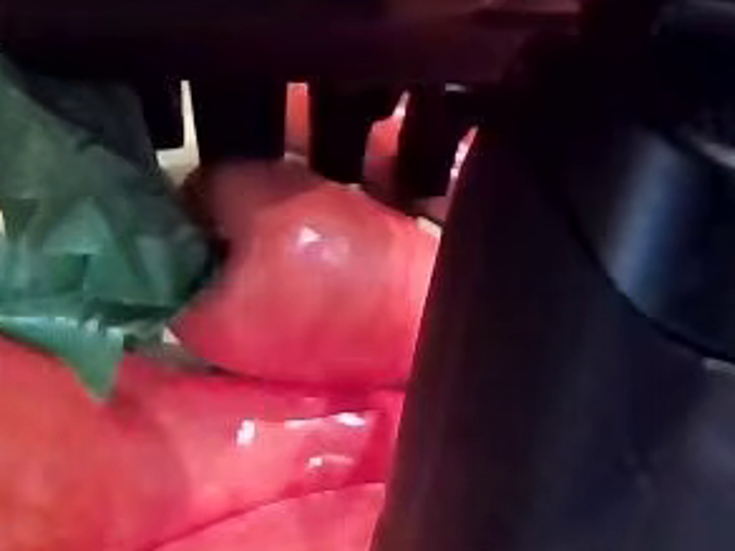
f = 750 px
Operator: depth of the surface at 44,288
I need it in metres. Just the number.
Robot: 0.087
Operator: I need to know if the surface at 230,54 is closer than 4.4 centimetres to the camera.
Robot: No.
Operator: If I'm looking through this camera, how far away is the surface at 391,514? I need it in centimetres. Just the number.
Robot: 7.2
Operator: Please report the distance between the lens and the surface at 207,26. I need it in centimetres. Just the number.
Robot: 6.5
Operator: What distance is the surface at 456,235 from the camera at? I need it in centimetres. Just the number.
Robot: 6.4
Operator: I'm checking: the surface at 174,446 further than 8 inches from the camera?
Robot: No.
